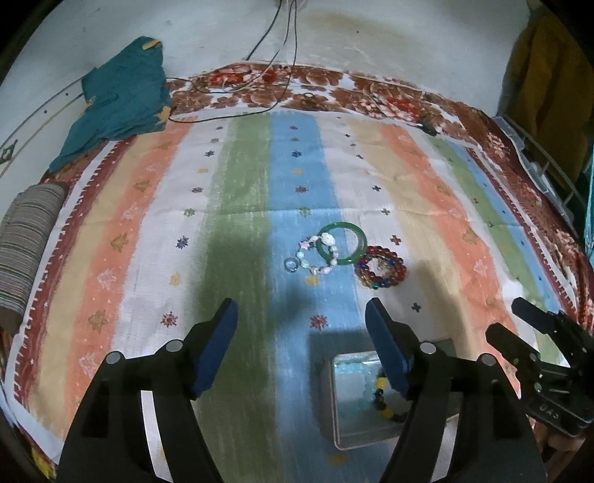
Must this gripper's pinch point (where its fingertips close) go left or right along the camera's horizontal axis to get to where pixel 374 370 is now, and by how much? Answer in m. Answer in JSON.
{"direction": "right", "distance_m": 0.086}

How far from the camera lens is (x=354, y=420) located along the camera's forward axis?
19.4 centimetres

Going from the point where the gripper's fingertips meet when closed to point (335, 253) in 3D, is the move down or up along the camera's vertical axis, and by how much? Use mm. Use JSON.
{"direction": "up", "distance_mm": 23}

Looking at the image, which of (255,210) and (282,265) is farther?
(255,210)

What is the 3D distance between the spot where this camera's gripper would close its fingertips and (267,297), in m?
0.155

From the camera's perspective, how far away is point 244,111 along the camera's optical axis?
0.569 m

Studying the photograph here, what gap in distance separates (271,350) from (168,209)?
0.915ft

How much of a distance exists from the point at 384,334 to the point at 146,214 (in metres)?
0.394

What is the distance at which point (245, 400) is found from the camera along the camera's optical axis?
19.7 cm

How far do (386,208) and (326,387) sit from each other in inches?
12.13

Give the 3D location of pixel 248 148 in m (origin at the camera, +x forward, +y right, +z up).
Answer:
(0.455, -0.113, 0.209)

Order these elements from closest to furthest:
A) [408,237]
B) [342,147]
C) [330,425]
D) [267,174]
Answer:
[330,425], [408,237], [267,174], [342,147]

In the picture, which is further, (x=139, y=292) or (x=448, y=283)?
(x=448, y=283)

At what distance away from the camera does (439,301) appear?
29.1 cm

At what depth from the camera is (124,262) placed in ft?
0.890

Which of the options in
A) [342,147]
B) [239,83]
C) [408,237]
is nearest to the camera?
[408,237]

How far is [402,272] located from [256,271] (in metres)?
0.210

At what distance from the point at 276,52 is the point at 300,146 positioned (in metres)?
0.576

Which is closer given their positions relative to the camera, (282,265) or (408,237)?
(282,265)

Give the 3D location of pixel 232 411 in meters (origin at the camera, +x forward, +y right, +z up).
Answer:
(0.187, -0.072, -0.175)

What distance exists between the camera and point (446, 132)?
0.683 meters

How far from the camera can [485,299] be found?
29.9 centimetres

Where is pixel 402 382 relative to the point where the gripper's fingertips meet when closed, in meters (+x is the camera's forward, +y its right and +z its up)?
(-0.066, 0.036, -0.014)

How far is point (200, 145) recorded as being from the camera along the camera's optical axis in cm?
45.2

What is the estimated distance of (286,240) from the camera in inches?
13.06

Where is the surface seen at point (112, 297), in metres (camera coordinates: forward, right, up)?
(0.237, -0.270, -0.075)
